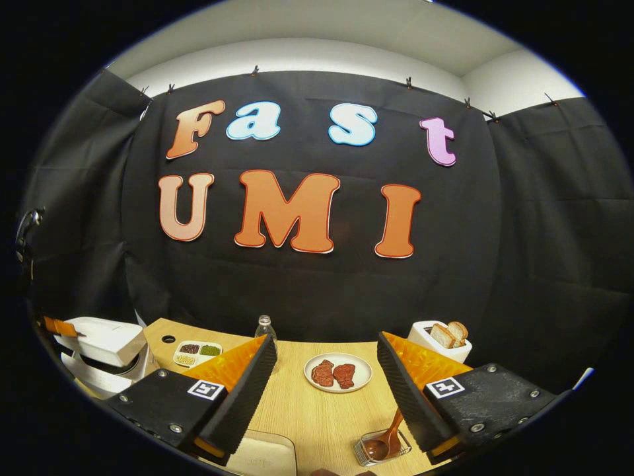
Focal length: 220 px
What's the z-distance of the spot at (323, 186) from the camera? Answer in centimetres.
approx. 72.0 cm

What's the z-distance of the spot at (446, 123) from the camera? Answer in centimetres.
approx. 70.6 cm

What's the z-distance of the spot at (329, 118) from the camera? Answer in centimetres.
approx. 70.3 cm

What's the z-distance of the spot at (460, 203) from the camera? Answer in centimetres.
approx. 72.8 cm

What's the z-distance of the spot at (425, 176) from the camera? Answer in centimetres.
approx. 72.2 cm

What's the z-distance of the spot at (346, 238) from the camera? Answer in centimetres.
approx. 73.5 cm

